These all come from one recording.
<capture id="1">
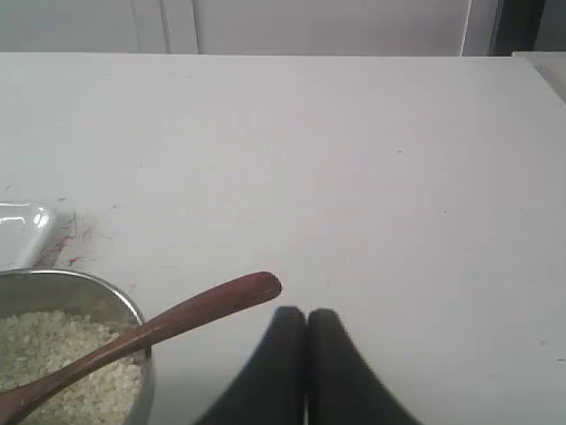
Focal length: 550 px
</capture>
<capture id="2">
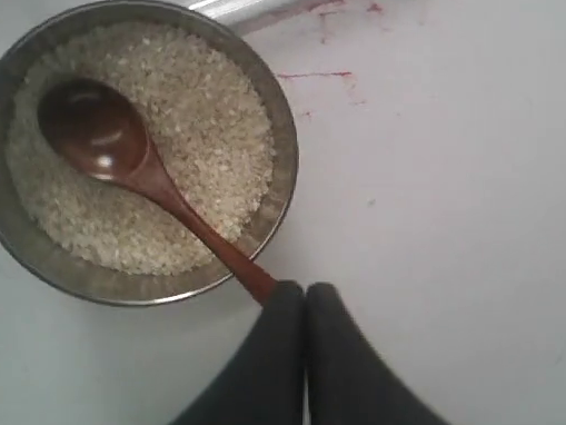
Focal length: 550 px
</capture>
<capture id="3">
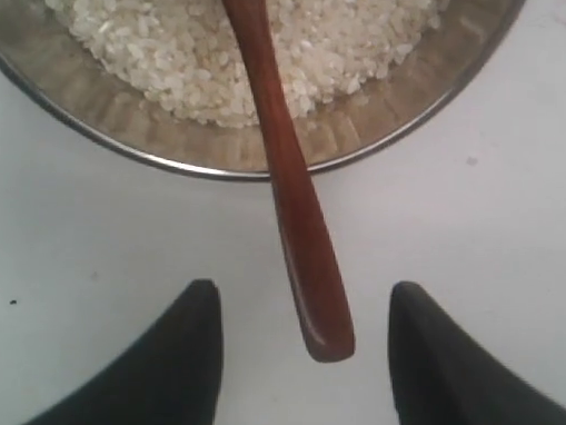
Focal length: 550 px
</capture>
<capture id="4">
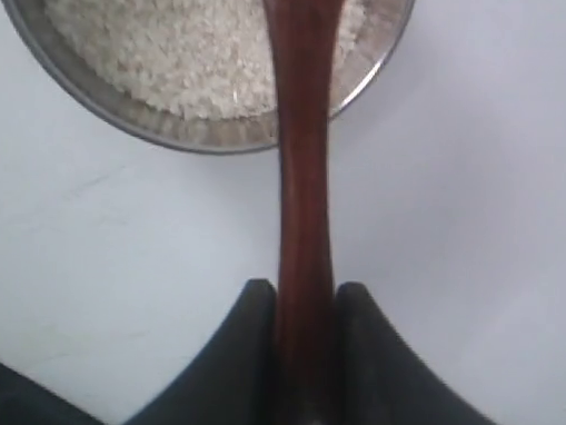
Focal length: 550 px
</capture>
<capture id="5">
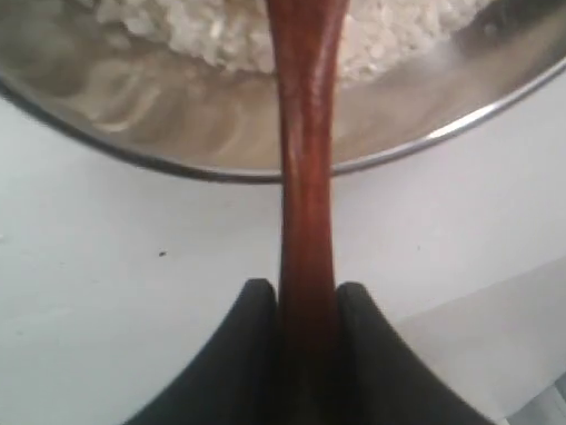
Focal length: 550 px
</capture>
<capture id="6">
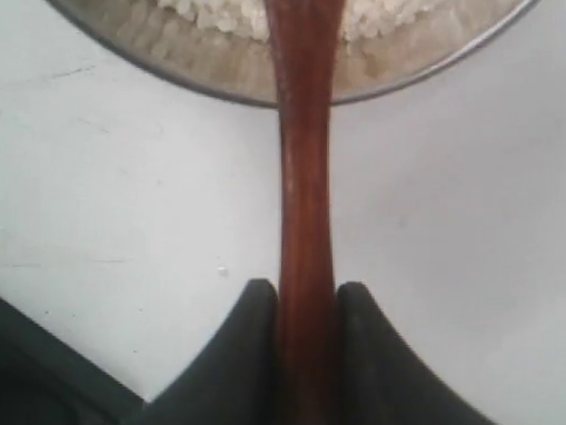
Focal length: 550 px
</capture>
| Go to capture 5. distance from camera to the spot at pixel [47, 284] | 23.6 centimetres |
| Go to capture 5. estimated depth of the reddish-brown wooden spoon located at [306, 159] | 10.1 centimetres |
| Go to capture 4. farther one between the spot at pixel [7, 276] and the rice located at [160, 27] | The spot at pixel [7, 276] |
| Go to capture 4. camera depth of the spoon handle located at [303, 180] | 9.7 centimetres |
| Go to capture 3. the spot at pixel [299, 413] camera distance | 31.3 centimetres |
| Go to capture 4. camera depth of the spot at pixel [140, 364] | 28.7 centimetres |
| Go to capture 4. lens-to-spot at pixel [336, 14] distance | 9.4 centimetres |
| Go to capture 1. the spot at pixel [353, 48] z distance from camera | 116.0 centimetres |
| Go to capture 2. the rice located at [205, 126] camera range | 27.7 centimetres |
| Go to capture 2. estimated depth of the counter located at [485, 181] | 36.6 centimetres |
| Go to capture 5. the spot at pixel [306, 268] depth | 10.2 centimetres |
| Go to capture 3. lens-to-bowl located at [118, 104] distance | 15.2 centimetres |
